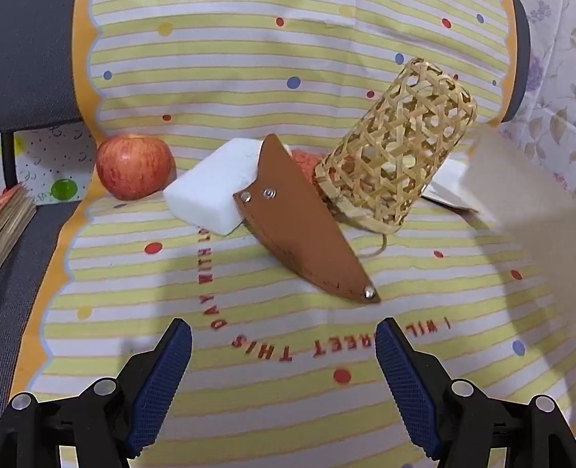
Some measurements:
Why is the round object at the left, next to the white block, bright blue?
It isn't blue; the round object next to the white block is reddish.
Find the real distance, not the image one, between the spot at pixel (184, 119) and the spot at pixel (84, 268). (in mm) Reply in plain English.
Straight-line distance, the spot at pixel (184, 119) to the spot at pixel (84, 268): 183 millimetres.
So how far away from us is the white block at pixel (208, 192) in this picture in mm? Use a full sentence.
The white block at pixel (208, 192) sits 238 millimetres from the camera.
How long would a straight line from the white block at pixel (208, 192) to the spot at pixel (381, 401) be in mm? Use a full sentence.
The 3D distance between the white block at pixel (208, 192) and the spot at pixel (381, 401) comes to 189 millimetres.
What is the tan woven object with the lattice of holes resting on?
The striped cloth
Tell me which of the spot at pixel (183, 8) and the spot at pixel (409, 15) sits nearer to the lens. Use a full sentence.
Of the spot at pixel (183, 8) and the spot at pixel (409, 15), the one in front from the camera's view is the spot at pixel (183, 8).
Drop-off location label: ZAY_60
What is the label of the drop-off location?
The drop-off location label is ZAY_60.
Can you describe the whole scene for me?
A striped yellow and white cloth with scalloped edges and small purple marks covers a flat surface. On it are a round reddish object, a white block-like object, a long brown piece with angled ends and a tan woven object with a lattice of holes. Dark gripper fingers reach in from the bottom of the view.
